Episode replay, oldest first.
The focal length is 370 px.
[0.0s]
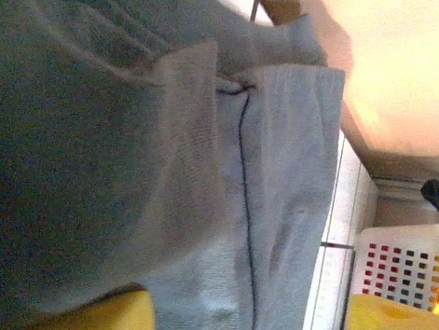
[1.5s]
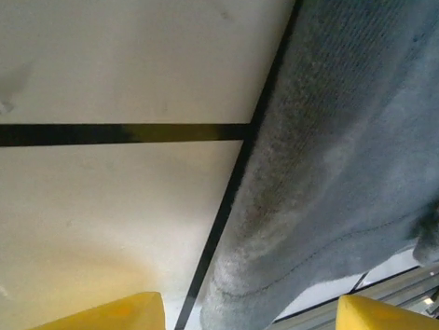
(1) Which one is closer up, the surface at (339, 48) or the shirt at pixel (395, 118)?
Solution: the surface at (339, 48)
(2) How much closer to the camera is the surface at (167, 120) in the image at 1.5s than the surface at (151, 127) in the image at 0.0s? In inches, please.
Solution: 0.8 inches
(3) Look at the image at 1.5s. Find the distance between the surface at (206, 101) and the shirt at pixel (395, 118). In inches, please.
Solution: 1.9 inches
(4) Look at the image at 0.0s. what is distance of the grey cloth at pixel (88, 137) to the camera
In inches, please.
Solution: 3.1 inches
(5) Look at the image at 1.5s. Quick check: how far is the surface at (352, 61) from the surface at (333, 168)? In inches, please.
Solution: 1.0 inches
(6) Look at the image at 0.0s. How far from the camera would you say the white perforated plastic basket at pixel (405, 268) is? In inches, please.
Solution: 14.8 inches
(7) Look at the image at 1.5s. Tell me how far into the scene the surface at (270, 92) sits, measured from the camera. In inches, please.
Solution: 2.8 inches
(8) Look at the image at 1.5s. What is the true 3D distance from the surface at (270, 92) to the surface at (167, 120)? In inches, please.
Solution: 0.8 inches
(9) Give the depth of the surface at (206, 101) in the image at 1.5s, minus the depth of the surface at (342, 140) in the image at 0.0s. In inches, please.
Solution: -9.8 inches
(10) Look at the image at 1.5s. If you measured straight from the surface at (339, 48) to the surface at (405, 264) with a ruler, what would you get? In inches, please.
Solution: 7.0 inches
